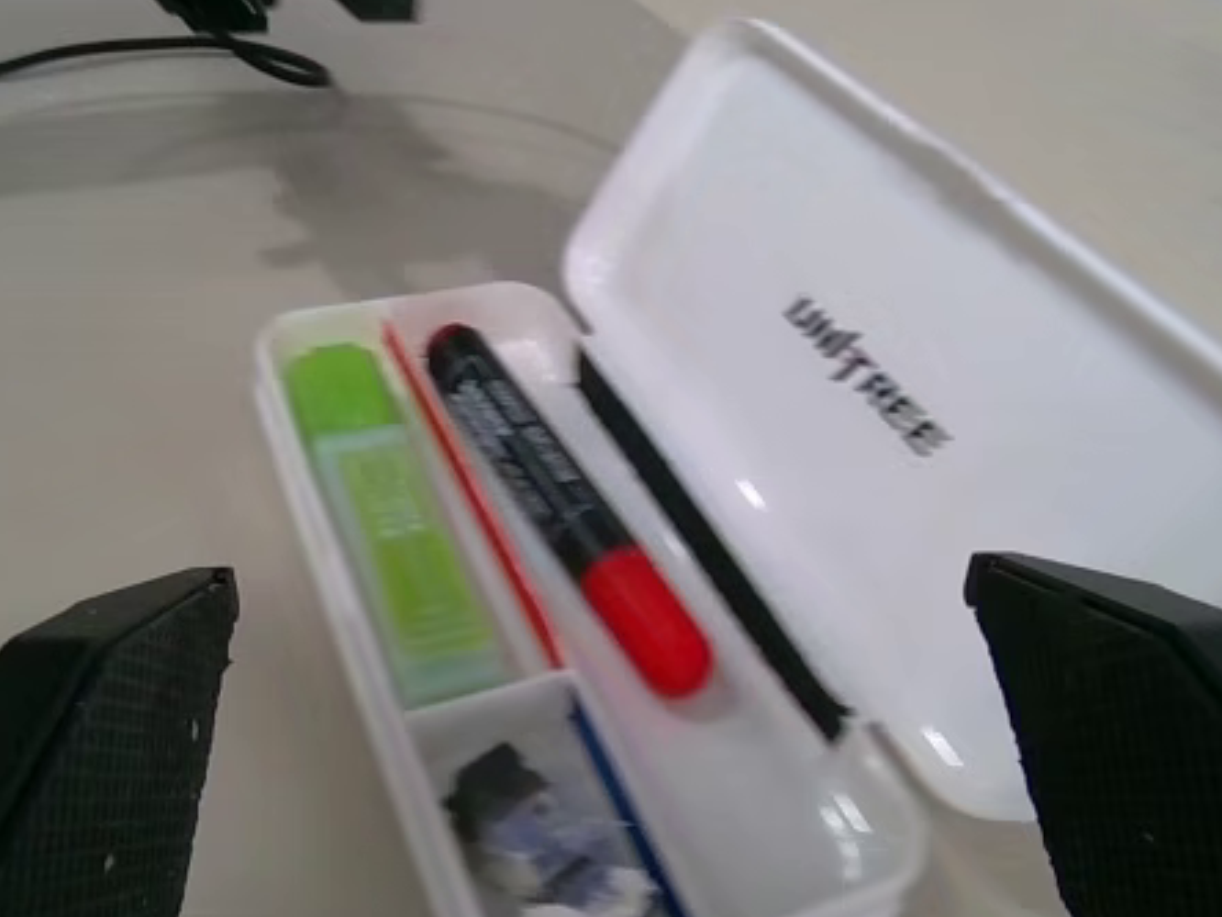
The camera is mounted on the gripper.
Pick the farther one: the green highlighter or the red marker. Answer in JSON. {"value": "red marker"}
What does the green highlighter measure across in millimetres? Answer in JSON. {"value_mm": 22}
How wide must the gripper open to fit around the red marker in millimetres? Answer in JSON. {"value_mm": 16}
